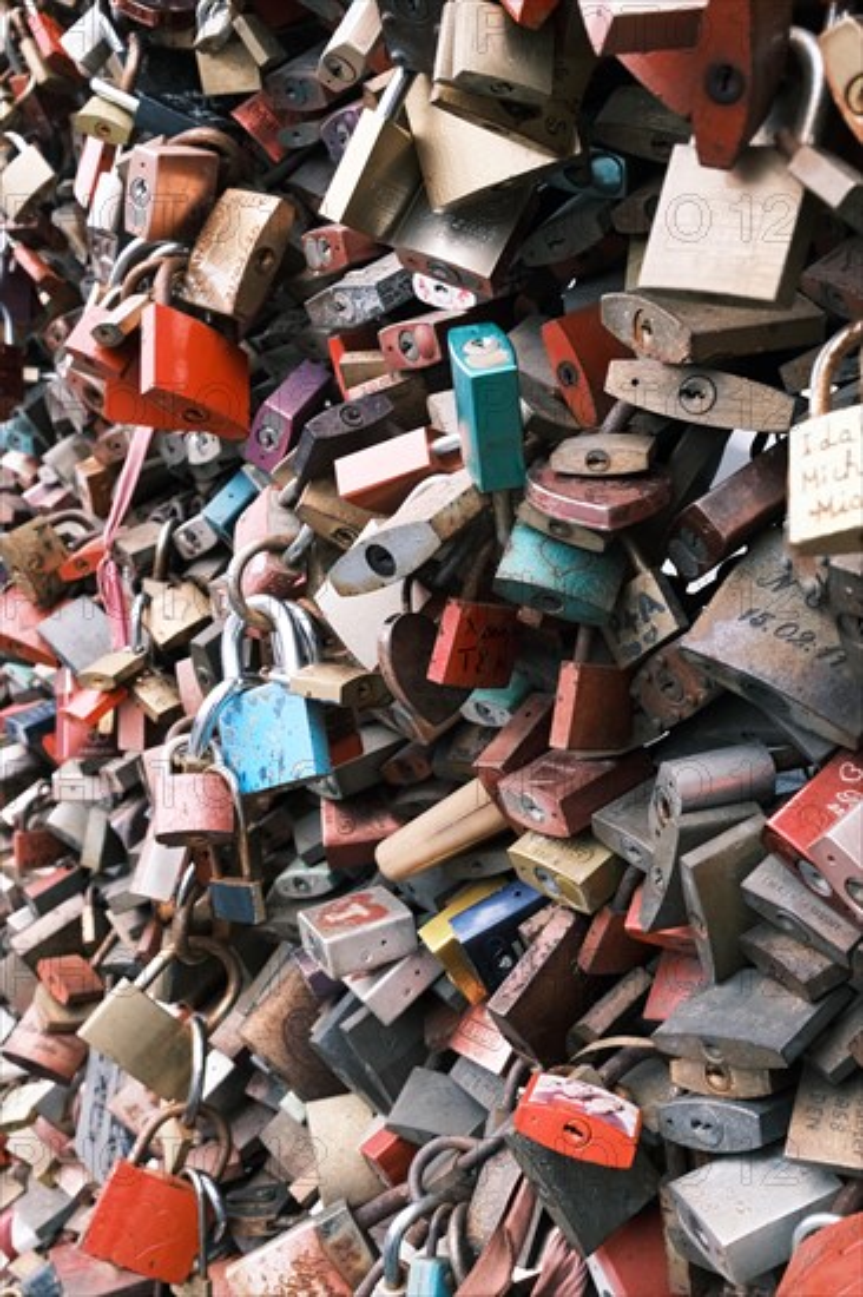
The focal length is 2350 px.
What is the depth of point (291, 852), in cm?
90.1
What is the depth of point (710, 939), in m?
0.690
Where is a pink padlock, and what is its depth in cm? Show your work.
Location: (187, 800)
Edges: (161, 751), (213, 840)
Size in pixels = sqrt((213 - 161)^2 + (840 - 751)^2) = 103 px
Physical size ≈ 3.6 cm
Depth = focal length * physical size / size in pixels = 2350 * 3.6 / 103 = 82.1 cm
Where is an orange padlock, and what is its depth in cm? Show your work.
Location: (182, 373)
Edges: (140, 267), (227, 439)
Size in pixels = sqrt((227 - 140)^2 + (439 - 267)^2) = 193 px
Physical size ≈ 7.0 cm
Depth = focal length * physical size / size in pixels = 2350 * 7.0 / 193 = 85.2 cm
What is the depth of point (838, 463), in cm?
57.9
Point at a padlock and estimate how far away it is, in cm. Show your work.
Location: (734, 222)
Edges: (684, 291), (821, 69)
Size in pixels = sqrt((821 - 684)^2 + (291 - 69)^2) = 261 px
Physical size ≈ 7.0 cm
Depth = focal length * physical size / size in pixels = 2350 * 7.0 / 261 = 63.0 cm
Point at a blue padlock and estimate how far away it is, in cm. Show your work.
Location: (265, 708)
Edges: (265, 595), (267, 791)
Size in pixels = sqrt((267 - 265)^2 + (791 - 595)^2) = 196 px
Physical size ≈ 6.7 cm
Depth = focal length * physical size / size in pixels = 2350 * 6.7 / 196 = 80.3 cm
